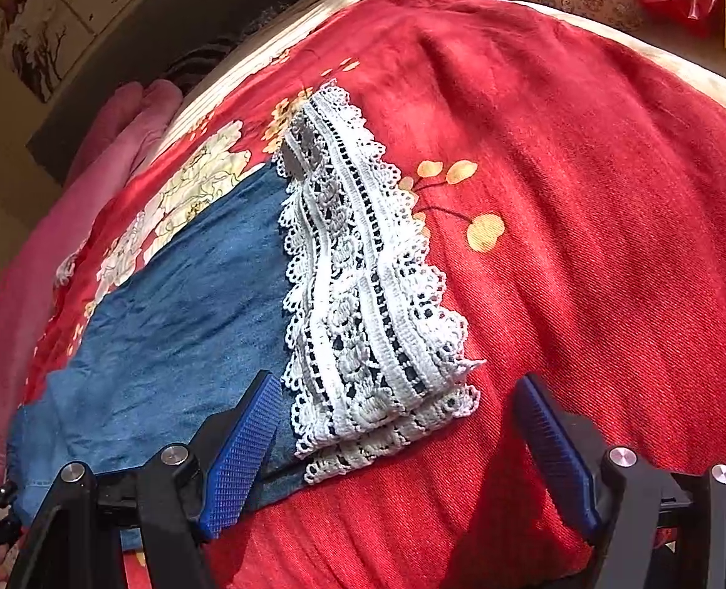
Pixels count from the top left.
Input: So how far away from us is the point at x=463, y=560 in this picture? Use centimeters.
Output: 10.0cm
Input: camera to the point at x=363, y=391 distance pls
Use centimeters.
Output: 12.2cm
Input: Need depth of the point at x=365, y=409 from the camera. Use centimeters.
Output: 12.0cm
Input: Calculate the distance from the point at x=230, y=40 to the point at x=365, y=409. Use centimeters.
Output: 187.4cm
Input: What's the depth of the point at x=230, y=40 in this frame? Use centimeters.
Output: 141.5cm
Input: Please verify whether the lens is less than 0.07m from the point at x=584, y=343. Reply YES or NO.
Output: NO
